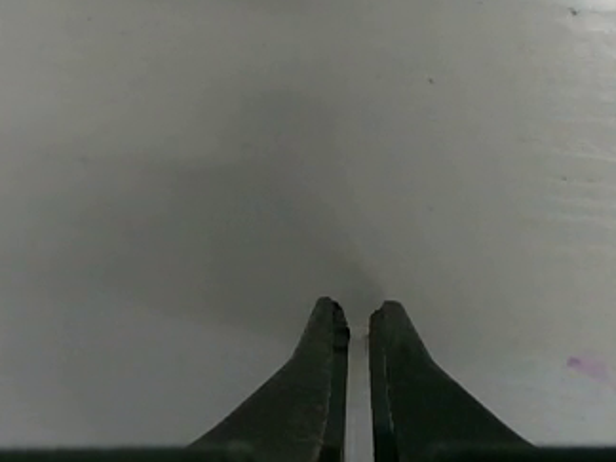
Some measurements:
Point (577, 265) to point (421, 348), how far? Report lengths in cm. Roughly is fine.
Straight line: 5cm.
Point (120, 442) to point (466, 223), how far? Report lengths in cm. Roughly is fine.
Straight line: 10cm.
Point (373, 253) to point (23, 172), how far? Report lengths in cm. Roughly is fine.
Straight line: 8cm.
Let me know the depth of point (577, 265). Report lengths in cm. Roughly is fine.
Point (577, 265) sits about 14cm away.
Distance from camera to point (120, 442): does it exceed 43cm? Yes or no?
no
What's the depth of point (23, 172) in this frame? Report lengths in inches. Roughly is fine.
It's about 6in away.
